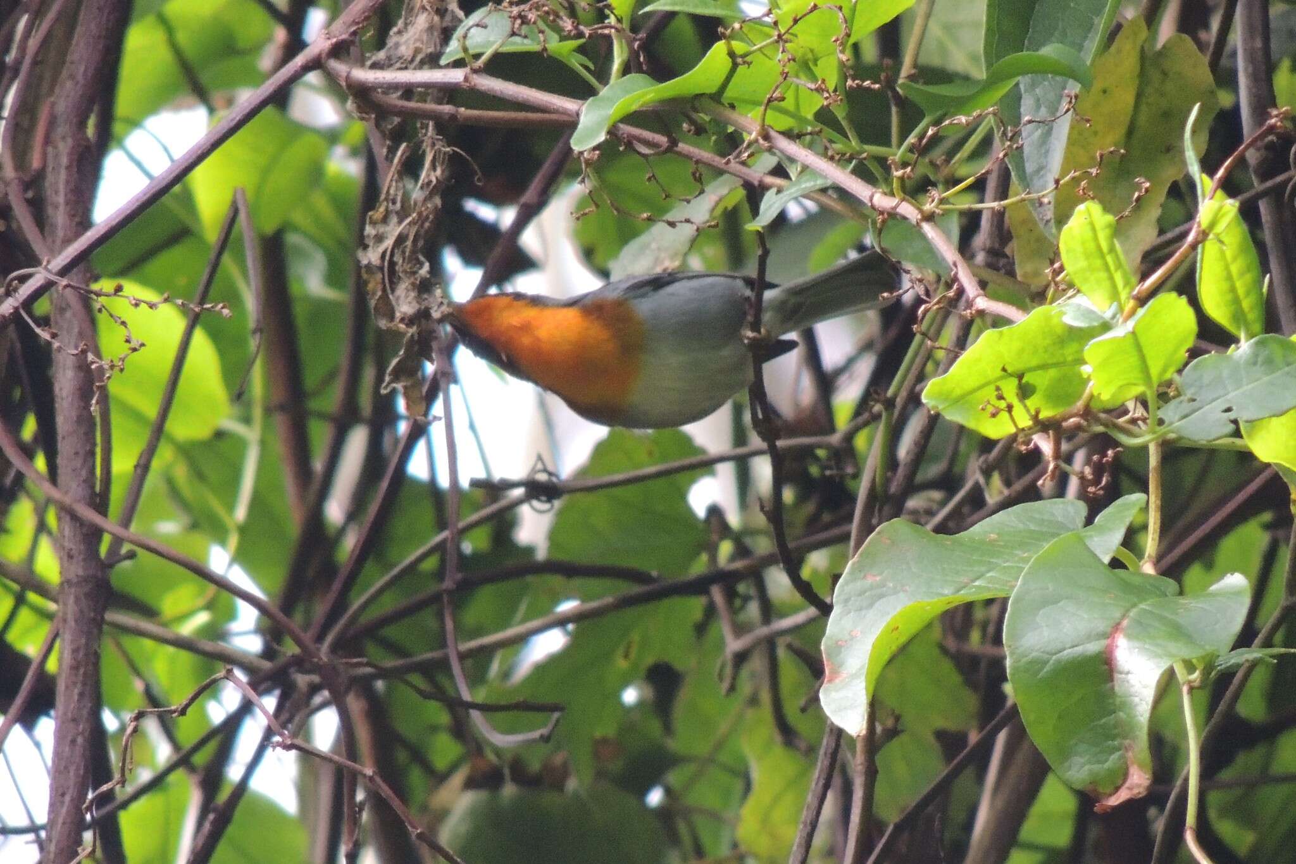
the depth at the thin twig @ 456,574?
53.6 centimeters
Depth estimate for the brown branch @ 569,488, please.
61.1 centimeters
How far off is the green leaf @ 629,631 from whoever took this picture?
67.7 centimeters
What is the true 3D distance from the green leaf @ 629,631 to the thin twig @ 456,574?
15.1 centimeters
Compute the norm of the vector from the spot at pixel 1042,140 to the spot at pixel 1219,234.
9.7 centimeters
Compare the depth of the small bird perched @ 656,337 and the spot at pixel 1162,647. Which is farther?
The small bird perched @ 656,337
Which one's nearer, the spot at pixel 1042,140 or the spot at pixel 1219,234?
The spot at pixel 1219,234
